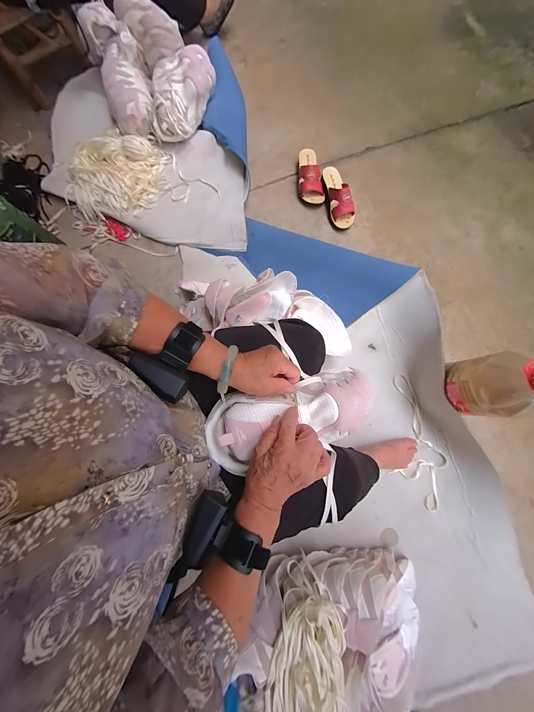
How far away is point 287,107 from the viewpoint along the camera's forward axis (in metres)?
0.976

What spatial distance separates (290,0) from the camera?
1.035 m

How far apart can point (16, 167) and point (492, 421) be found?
190.6cm

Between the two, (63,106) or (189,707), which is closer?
(189,707)

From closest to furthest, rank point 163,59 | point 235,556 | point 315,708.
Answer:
1. point 235,556
2. point 315,708
3. point 163,59

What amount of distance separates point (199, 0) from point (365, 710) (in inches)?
85.01

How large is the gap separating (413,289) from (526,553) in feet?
2.654

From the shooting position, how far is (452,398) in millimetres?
628

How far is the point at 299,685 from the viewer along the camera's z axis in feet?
1.698

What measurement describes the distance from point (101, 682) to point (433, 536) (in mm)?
862

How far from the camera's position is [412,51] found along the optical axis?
3.424ft

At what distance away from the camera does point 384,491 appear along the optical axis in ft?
2.330

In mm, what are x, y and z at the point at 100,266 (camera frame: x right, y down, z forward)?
(-177, -96, 262)

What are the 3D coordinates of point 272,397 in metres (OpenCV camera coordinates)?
(0.009, 0.061, 0.367)

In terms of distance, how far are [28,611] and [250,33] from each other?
5.624 feet

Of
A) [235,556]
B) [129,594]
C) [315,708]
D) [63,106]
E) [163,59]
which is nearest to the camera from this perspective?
[129,594]

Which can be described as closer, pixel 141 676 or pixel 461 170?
pixel 141 676

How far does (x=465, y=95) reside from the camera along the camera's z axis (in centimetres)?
97.7

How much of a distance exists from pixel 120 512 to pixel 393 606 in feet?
2.654

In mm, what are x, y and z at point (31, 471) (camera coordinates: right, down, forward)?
(-149, 73, 156)

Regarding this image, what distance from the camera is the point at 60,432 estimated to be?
0.173 metres

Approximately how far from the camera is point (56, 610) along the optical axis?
6.07 inches
